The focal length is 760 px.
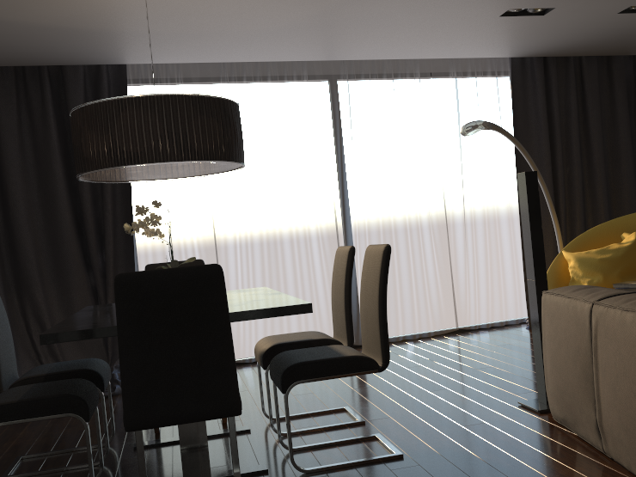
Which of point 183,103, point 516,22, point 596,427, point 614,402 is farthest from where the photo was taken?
point 516,22

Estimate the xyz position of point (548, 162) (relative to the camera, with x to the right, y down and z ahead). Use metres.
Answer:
(2.16, -0.72, 6.99)

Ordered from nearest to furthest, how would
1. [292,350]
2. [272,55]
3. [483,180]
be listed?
[292,350]
[272,55]
[483,180]

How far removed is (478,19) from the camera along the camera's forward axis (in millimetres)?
5465

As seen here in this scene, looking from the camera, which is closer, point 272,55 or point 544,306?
point 544,306

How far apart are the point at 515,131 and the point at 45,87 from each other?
4056mm

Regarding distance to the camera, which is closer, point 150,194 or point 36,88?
point 36,88

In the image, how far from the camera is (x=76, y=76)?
6021mm

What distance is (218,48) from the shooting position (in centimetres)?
568

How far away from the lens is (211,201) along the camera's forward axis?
6.51 meters

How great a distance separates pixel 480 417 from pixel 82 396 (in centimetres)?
200

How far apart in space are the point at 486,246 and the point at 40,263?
3.96 m

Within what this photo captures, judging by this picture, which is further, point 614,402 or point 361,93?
point 361,93

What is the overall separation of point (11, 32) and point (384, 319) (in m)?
3.15

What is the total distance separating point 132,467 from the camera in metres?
3.71

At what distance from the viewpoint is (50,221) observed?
19.7 ft

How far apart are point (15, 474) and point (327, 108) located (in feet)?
13.7

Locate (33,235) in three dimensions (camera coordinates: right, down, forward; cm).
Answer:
(-219, -3, 597)

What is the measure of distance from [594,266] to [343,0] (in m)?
2.64

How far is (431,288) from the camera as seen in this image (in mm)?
7081

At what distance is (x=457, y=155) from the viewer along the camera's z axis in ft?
23.4

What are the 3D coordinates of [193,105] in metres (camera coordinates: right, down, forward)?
(-0.55, -0.60, 3.43)

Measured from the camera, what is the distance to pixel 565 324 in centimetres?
330
